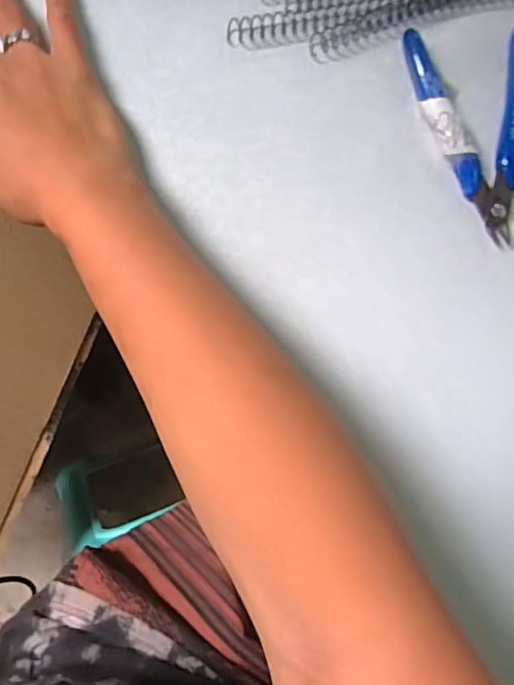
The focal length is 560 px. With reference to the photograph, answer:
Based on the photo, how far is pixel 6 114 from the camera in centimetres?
25.4

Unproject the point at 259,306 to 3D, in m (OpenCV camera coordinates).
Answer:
(-0.001, -0.019, 0.308)

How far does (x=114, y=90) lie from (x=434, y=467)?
0.876 ft

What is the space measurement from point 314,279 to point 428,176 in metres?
0.09

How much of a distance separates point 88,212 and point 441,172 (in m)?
0.20

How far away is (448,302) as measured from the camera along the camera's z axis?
0.33m

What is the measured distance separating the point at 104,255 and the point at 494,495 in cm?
24.4

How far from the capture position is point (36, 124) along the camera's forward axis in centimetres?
25.5

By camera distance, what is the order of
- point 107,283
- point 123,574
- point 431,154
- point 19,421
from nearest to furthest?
1. point 107,283
2. point 431,154
3. point 123,574
4. point 19,421

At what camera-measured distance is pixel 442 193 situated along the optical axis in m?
0.33

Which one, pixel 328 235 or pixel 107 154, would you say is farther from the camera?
pixel 328 235

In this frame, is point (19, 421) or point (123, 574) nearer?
point (123, 574)

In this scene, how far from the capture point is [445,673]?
18.2 centimetres

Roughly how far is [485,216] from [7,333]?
14.09 inches

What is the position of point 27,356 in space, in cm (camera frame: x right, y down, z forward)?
(-20.2, 1.2, 46.3)

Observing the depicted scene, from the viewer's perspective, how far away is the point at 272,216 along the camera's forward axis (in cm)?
31.3

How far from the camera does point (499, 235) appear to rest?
34.1cm

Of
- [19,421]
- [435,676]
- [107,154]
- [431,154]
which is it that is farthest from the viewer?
[19,421]

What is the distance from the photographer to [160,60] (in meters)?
0.31

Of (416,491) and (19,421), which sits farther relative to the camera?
(19,421)

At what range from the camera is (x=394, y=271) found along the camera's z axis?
0.33 m

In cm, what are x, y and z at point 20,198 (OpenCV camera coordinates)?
(-11.3, -6.9, 25.6)

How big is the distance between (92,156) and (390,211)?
16.4 cm
